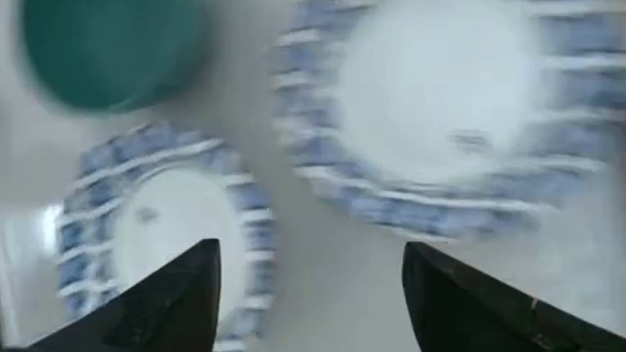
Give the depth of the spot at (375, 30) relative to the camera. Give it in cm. 33.5 centimeters
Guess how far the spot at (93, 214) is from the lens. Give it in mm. 360 millimeters
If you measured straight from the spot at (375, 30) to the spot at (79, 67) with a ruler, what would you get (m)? 0.234 meters
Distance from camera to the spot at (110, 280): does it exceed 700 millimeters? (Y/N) N
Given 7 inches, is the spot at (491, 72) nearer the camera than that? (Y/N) N
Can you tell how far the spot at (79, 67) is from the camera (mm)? 352 millimeters
